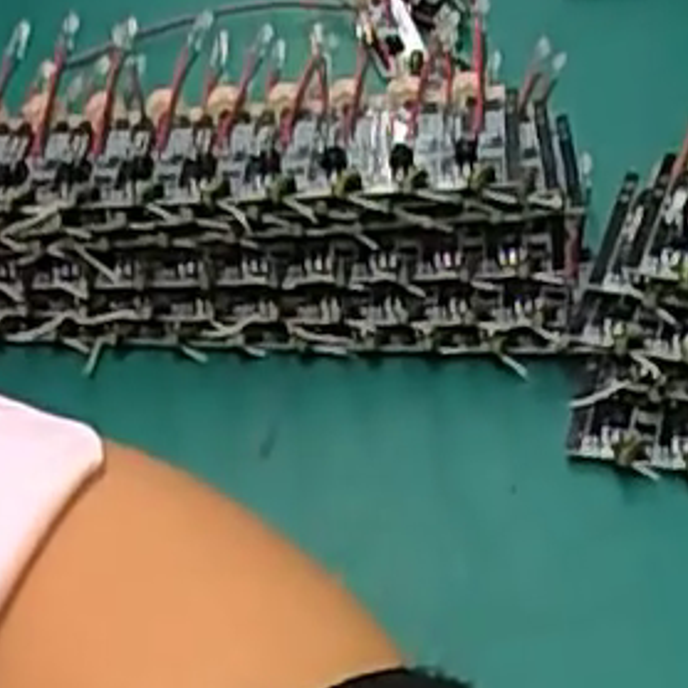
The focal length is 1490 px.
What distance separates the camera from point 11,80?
1.317 ft

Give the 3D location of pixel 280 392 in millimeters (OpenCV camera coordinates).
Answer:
(-15, 12, 366)

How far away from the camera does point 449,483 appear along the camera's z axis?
34.3cm

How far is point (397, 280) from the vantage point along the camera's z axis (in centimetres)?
35.5

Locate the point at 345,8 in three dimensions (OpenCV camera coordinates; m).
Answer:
(0.000, -0.109, 0.480)

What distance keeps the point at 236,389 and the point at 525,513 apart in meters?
0.081

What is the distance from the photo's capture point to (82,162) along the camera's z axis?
1.207 ft

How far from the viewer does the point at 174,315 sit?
367 millimetres

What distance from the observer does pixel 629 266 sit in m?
0.332

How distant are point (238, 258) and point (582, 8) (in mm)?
207

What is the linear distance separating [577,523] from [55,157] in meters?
0.157

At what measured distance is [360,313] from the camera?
1.172 feet

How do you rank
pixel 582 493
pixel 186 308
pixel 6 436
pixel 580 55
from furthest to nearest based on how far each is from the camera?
pixel 580 55
pixel 186 308
pixel 582 493
pixel 6 436

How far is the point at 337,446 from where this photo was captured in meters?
0.358

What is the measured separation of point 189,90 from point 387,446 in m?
0.110

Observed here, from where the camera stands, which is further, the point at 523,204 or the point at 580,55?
the point at 580,55

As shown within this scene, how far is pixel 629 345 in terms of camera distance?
1.083ft

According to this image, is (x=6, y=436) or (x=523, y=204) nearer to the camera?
(x=6, y=436)

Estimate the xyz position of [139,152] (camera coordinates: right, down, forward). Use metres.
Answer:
(-0.051, -0.048, 0.375)

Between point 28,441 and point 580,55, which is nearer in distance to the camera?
point 28,441

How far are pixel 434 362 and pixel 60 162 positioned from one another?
0.345 ft

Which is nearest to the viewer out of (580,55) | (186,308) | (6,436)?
(6,436)

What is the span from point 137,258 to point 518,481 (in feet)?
0.353
